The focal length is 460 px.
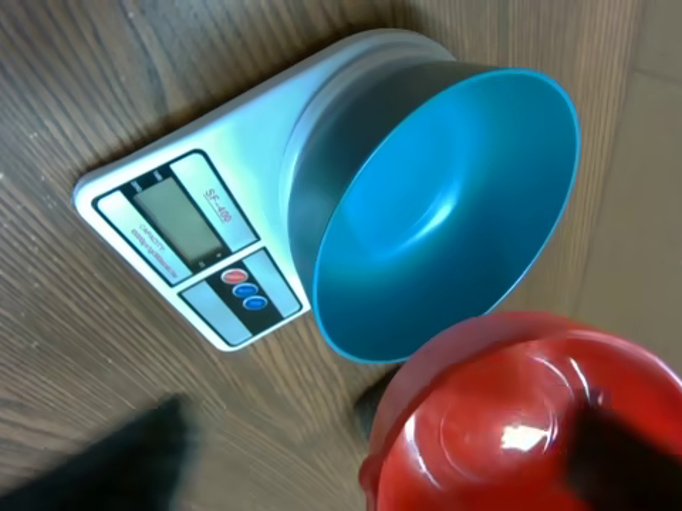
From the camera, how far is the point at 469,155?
0.279 m

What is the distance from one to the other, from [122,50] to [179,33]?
2.5 cm

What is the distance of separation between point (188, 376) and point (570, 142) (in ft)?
0.943

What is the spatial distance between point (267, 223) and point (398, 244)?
0.089 meters

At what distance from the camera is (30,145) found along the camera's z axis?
8.12 inches

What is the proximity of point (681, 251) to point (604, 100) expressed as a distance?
0.201 meters

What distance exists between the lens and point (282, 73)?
0.757 feet

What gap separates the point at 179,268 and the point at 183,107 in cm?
8.5

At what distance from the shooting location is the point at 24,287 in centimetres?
24.0

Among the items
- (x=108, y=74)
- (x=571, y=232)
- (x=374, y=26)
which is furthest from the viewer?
(x=571, y=232)

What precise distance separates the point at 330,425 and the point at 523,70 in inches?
15.83

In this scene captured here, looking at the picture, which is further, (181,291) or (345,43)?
(181,291)

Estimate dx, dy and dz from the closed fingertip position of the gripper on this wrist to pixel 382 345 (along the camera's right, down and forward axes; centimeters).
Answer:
(1.6, 1.8, 17.0)

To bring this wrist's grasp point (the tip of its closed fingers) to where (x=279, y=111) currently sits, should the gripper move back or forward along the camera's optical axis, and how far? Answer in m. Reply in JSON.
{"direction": "forward", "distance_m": 0.134}

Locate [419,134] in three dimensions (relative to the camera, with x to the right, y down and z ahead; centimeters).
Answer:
(4.5, -6.9, 25.7)

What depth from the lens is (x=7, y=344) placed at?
253mm

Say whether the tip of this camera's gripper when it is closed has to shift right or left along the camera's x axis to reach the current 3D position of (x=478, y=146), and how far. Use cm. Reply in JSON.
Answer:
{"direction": "right", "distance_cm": 7.4}

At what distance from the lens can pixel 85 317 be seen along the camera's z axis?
26.7 cm

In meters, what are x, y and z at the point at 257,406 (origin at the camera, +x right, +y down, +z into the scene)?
(-0.069, 0.128, 0.398)

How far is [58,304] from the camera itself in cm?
25.4

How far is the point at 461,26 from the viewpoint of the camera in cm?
28.1

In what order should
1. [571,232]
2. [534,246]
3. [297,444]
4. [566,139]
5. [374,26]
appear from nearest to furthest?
1. [566,139]
2. [374,26]
3. [534,246]
4. [297,444]
5. [571,232]

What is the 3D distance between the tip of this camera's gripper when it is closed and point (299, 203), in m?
0.128

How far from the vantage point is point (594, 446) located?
86 millimetres

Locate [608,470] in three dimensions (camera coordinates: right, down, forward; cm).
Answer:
(5.0, 4.0, 8.0)

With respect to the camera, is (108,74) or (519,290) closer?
(108,74)
